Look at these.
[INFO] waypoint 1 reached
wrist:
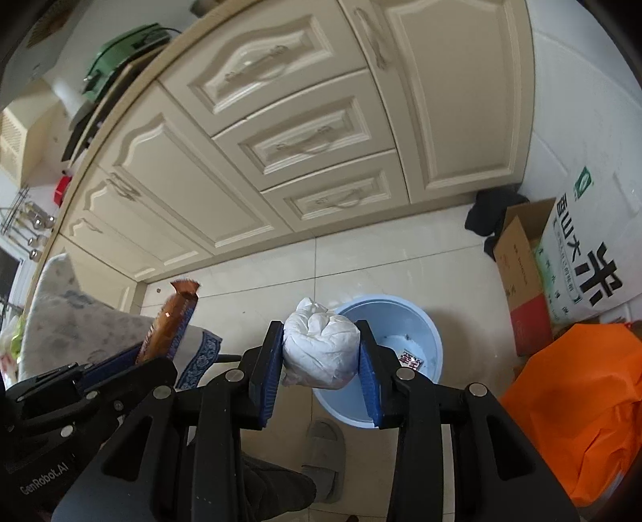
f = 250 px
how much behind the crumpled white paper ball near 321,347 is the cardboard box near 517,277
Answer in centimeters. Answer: 35 centimeters.
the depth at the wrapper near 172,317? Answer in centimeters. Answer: 13 centimeters.
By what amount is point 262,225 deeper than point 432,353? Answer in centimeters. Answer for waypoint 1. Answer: 41 centimeters.
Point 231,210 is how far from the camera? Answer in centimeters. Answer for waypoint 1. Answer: 77 centimeters.
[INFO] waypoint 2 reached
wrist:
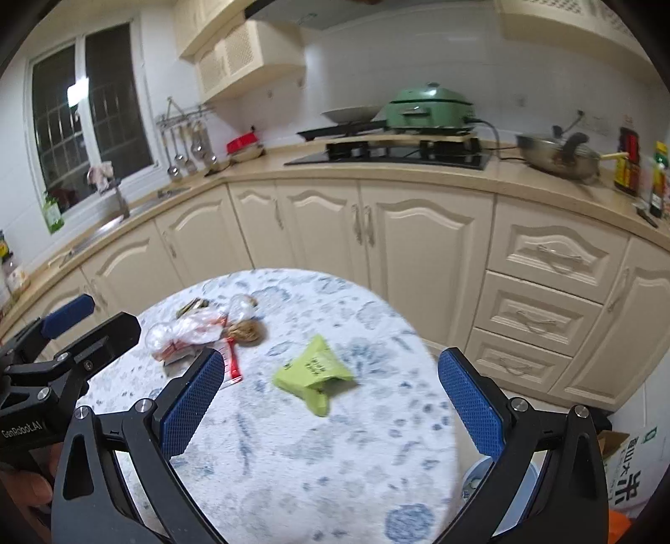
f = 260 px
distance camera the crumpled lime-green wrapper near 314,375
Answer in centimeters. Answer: 23 centimeters.
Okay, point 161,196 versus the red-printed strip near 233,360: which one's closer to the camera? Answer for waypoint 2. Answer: The red-printed strip near 233,360.
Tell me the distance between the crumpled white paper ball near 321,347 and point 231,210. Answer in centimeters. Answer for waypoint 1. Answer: 76 centimeters.
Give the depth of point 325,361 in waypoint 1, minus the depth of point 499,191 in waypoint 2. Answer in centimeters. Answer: -40 centimeters.
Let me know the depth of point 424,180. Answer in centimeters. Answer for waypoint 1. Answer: 63 centimeters.
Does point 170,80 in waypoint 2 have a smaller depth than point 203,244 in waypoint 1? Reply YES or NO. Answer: NO.
